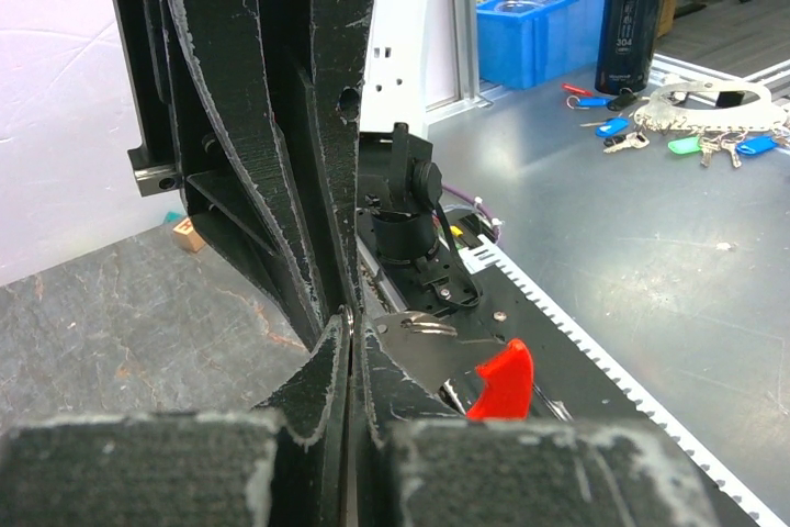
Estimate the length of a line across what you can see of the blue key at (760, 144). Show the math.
True size: about 4.1 cm
Endpoints: (738, 152), (773, 140)
Apparent size = sqrt((773 - 738)^2 + (152 - 140)^2) = 37 px
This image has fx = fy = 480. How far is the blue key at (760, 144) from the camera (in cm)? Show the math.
Depth = focal length * true size / apparent size = 480 * 4.1 / 37 = 53.2 cm
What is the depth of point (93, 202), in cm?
66.8
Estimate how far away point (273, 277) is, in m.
0.163
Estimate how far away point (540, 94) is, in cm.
72.0
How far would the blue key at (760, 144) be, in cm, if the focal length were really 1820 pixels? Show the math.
Depth = focal length * true size / apparent size = 1820 * 4.1 / 37 = 201.7 cm
